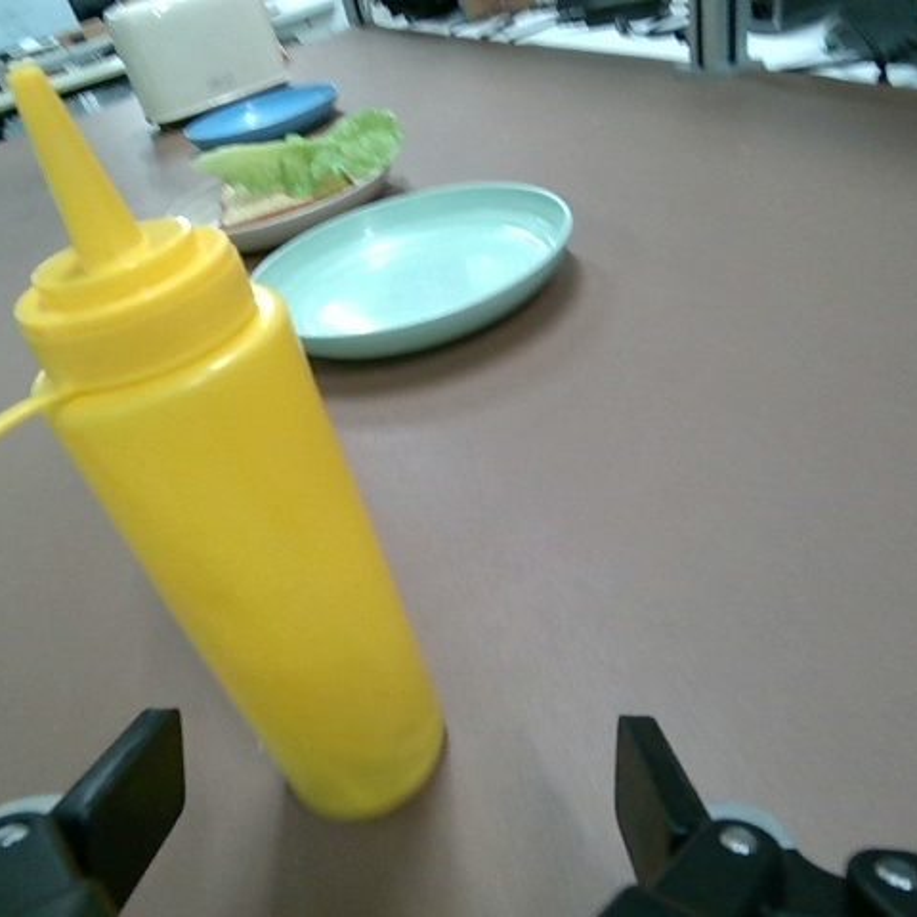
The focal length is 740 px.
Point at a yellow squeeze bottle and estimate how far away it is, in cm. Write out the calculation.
Position in the image: (190, 419)
Endpoints: (104, 503), (308, 372)
Apparent size = sqrt((308 - 104)^2 + (503 - 372)^2) = 242 px
Actual size: about 4.2 cm
Depth = focal length * actual size / apparent size = 740 * 4.2 / 242 = 12.8 cm
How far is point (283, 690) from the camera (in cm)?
15.9
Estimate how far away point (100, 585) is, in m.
0.298
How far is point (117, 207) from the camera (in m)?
0.116
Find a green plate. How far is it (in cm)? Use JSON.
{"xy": [409, 272], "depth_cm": 45.7}
